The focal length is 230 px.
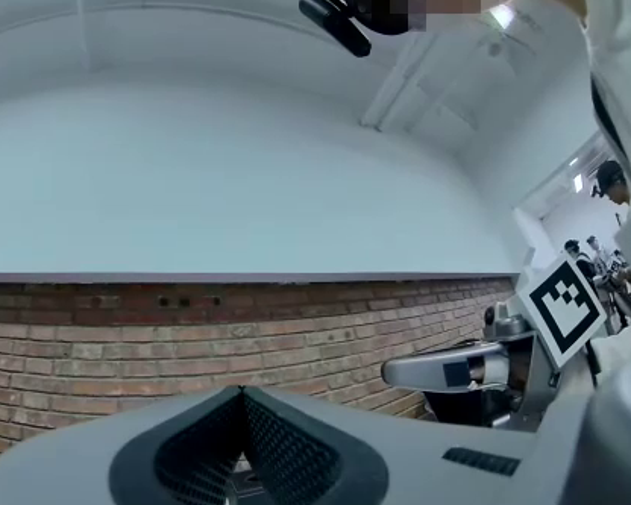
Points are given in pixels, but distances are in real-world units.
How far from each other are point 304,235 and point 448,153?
309.6 cm

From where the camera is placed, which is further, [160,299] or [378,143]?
[378,143]

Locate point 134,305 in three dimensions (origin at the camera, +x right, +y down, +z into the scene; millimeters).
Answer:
(-618, 181, 613)

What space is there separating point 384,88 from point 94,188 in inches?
86.43

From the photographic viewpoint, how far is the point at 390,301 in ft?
4.073

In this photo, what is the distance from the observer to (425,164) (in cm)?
224.4

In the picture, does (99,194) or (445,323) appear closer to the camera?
(99,194)

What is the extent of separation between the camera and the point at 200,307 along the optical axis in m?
0.739

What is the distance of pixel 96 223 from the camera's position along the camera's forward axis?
55.2cm

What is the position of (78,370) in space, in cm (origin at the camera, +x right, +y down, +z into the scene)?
(-72.6, 37.7, 41.1)

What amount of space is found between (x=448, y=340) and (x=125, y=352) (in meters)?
1.670

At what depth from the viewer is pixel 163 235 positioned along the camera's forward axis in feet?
2.167

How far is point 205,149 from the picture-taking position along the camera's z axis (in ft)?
3.150

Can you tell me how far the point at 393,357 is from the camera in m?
1.067

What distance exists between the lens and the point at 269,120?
1.337m

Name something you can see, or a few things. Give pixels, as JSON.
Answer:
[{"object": "black box", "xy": [249, 504]}]

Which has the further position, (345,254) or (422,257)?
(422,257)

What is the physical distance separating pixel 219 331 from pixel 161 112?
1.194 m
